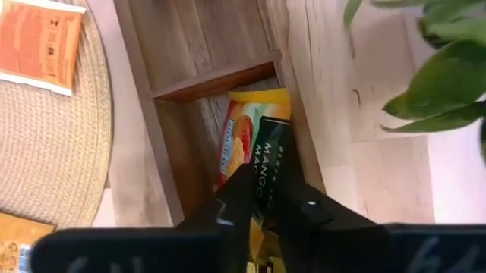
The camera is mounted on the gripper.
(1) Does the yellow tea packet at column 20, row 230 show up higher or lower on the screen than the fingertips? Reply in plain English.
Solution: The yellow tea packet at column 20, row 230 is lower in the 2D image.
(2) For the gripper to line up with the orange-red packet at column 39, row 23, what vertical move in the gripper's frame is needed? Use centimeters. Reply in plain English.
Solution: Should be 7.0 cm up.
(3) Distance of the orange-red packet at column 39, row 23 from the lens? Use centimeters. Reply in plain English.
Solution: 17.8 cm or so.
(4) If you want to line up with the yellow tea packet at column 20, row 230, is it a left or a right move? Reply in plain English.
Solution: The yellow tea packet at column 20, row 230? left.
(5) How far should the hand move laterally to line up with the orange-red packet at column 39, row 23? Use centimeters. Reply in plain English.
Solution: My estimate is 15.8 cm left.
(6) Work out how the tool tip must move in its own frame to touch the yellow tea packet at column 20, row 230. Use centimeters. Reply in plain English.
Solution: Move the gripper 18.8 cm left, 8.6 cm down and 6.1 cm forward.
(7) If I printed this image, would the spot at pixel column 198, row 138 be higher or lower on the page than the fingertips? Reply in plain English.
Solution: In the image, the spot at pixel column 198, row 138 appears higher than the fingertips.
